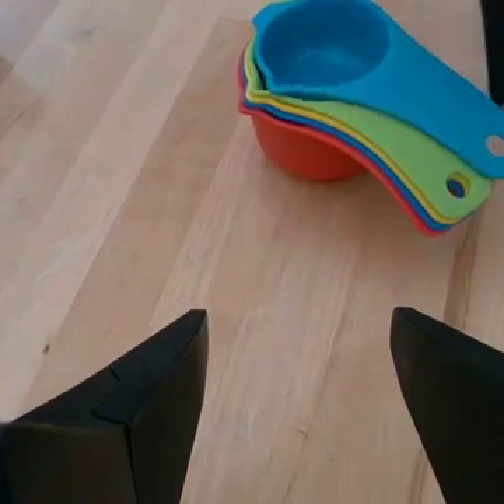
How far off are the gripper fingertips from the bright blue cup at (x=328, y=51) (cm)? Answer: 17.9
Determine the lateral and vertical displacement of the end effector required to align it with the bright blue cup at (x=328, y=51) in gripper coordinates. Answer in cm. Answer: 2.4 to the right, then 7.6 up
